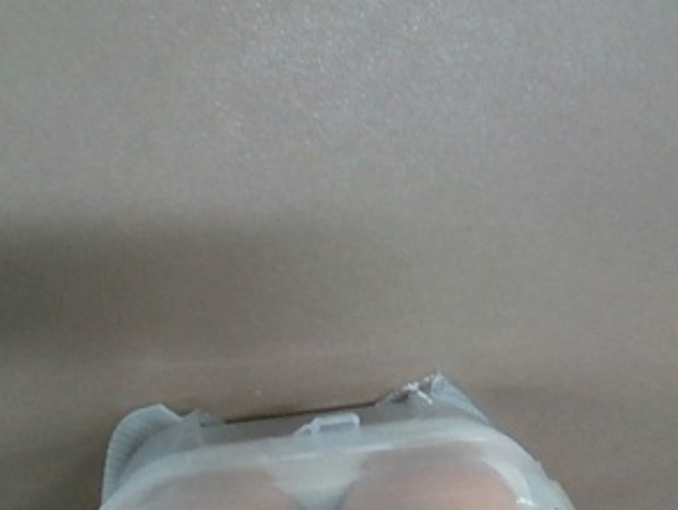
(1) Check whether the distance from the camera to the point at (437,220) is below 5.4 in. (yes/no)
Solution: No
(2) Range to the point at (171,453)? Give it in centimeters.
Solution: ~19.6 cm
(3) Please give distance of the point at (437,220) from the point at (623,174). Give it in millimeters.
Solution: ~52 mm
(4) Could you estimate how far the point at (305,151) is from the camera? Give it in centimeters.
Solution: ~21.8 cm
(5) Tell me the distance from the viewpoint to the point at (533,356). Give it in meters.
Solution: ~0.233 m
